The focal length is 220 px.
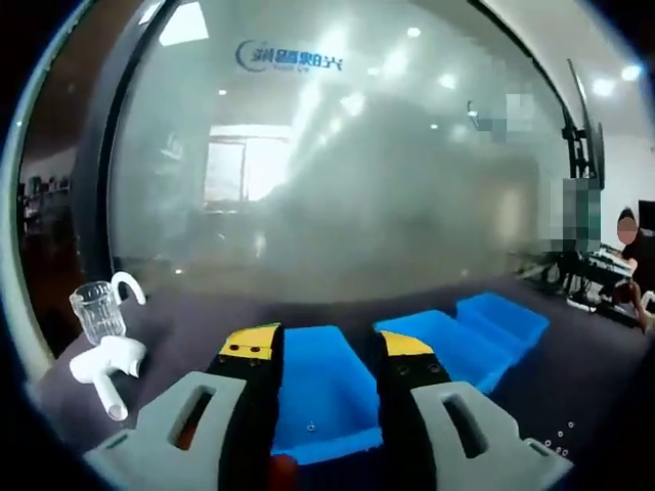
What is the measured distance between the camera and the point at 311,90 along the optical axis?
1.214 feet

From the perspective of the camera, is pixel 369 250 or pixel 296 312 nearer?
pixel 296 312

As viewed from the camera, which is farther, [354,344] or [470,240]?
[470,240]

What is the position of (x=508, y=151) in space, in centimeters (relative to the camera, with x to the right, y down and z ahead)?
(66.1, -32.0, 57.9)

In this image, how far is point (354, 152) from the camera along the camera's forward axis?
420 millimetres

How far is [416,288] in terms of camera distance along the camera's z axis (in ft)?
1.741

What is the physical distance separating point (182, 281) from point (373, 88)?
589mm

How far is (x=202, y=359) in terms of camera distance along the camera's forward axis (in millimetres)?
215

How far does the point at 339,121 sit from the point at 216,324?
1.454 feet

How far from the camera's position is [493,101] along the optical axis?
0.525 metres

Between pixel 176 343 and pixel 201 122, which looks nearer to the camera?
pixel 176 343

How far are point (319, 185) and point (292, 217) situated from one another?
8.1 cm

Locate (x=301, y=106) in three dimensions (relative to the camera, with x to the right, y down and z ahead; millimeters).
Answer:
(-64, -256, 373)

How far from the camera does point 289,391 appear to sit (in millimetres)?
188

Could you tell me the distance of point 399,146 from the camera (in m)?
0.446

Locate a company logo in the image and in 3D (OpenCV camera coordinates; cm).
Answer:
(290, 58), at (-9.2, -37.6, 34.1)

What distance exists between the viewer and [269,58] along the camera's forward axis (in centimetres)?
32.9

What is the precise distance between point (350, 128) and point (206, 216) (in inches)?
13.22
